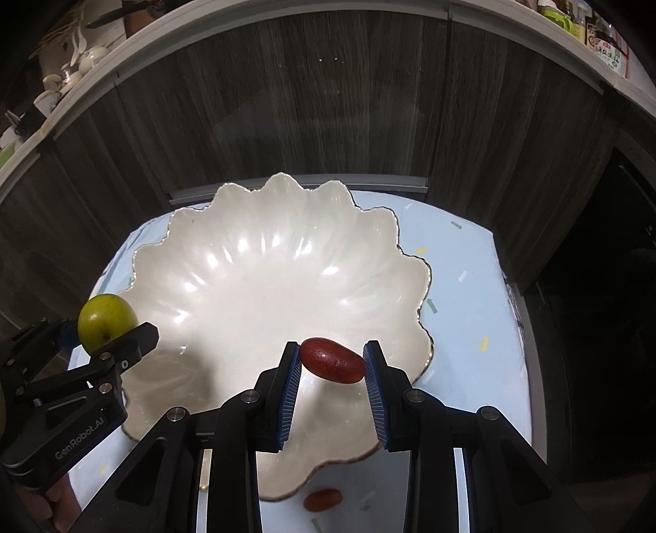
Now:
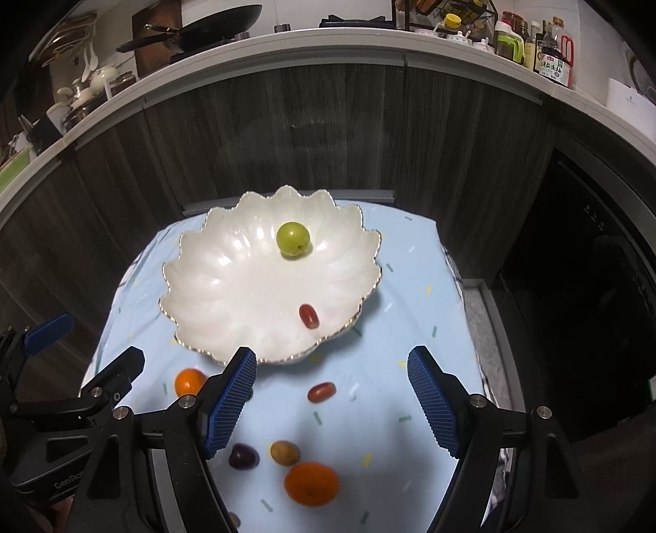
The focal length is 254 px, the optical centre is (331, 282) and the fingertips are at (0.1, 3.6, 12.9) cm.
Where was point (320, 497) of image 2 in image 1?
out of view
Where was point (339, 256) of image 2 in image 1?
[357, 289]
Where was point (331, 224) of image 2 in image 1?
[347, 236]
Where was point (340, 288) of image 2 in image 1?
[357, 341]
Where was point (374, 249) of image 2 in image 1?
[417, 291]
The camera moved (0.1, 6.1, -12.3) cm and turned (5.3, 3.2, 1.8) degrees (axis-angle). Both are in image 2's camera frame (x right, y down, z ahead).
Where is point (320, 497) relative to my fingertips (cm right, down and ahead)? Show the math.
Same point in image 1: out of view, so can't triangulate
Estimated depth ≈ 15.5 cm
Right of the camera ≈ -0.9 cm
Down from the camera ≈ 18.0 cm
From the fingertips = (right, down, depth) - fingertips = (-0.9, 18.0, 15.5) - (0.1, 3.6, 12.9) = (-1.0, 14.4, 2.6) cm
Is that point where the fingertips would close? no
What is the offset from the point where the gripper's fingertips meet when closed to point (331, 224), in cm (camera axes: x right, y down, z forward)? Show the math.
Same point in image 1: (347, 236)
Lens distortion: small
Without the rotation = (347, 236) rotated by (-5.3, -3.2, -1.8) degrees = (332, 260)
Disparity in y = 260 - 224 = 36 px
Pixels from centre = 260 - 282 = -22 px
Depth = (focal length · move down - pixels from centre · move ahead) / disparity = (254 · 6.1 - (-22) · (-12.3)) / 36 = (1549.4 - 270.6) / 36 = 1278.8 / 36 = 35.5 cm
Right of the camera ≈ 0.0 cm
Down from the camera ≈ -8.3 cm
From the fingertips = (right, down, depth) - fingertips = (0.0, -8.3, 35.5) - (0.1, 3.6, 12.9) = (-0.1, -11.9, 22.6) cm
Is that point where the fingertips would close? no
